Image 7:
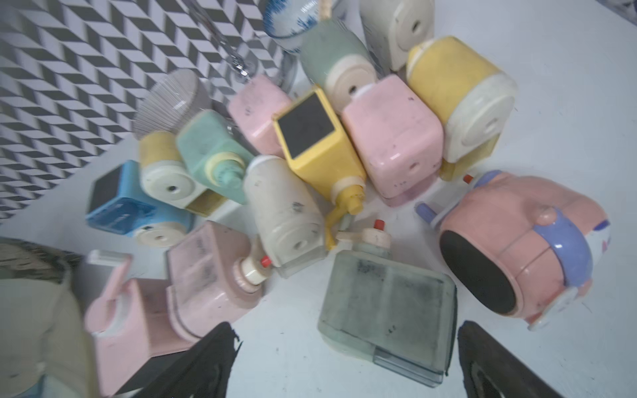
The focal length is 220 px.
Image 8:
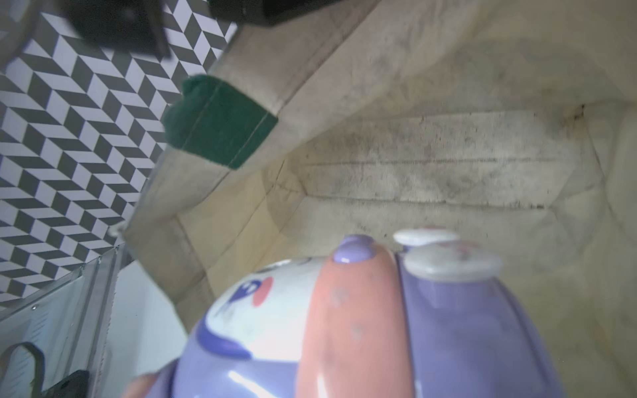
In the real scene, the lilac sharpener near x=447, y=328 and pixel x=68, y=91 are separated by 47 cm, point to point.
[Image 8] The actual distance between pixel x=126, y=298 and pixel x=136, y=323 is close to 6 cm.
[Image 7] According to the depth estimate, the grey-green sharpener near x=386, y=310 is 14 cm from the camera.
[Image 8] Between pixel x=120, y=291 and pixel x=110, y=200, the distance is 14 cm.
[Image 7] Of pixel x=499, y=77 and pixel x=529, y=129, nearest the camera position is pixel x=499, y=77.
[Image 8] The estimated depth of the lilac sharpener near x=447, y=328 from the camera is 5 cm.
